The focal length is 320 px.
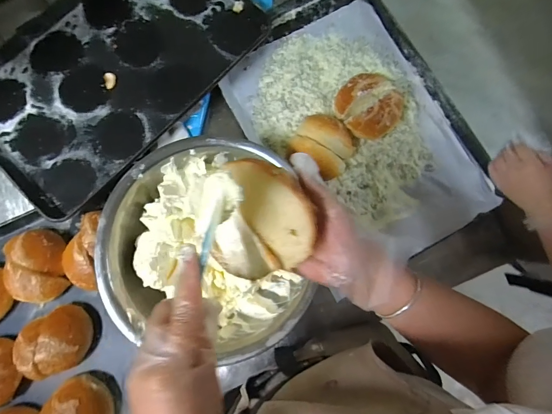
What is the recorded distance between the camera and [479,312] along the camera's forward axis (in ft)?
1.157

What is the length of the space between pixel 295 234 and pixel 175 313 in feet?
0.423

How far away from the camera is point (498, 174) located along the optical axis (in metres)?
0.574

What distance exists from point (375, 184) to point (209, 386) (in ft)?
1.687

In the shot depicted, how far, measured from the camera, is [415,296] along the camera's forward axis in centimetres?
34.3

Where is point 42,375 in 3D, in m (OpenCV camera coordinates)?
(-0.416, 0.301, 0.567)

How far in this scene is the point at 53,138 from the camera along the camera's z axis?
66.1cm

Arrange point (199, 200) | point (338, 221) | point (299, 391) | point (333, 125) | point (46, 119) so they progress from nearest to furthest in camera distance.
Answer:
point (199, 200) → point (338, 221) → point (299, 391) → point (333, 125) → point (46, 119)

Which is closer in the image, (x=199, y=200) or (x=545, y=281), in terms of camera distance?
(x=199, y=200)

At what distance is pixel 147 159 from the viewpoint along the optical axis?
552mm

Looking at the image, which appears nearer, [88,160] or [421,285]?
[421,285]

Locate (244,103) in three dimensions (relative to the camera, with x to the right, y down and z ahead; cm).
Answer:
(-6.8, -22.6, 69.1)

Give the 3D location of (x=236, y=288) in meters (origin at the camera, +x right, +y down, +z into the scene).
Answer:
(-0.072, 0.147, 0.575)

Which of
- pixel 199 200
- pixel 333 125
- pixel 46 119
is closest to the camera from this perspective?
pixel 199 200

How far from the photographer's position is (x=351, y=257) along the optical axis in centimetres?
32.3

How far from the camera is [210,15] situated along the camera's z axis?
69.6cm

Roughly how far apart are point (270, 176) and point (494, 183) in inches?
20.31

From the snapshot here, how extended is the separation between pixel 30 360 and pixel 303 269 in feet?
1.778

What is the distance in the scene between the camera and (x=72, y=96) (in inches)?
26.78

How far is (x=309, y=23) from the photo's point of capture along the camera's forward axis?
2.354 feet

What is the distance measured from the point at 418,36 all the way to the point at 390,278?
6.039 feet

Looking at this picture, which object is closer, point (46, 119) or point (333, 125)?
point (333, 125)

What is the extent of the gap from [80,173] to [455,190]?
0.822m
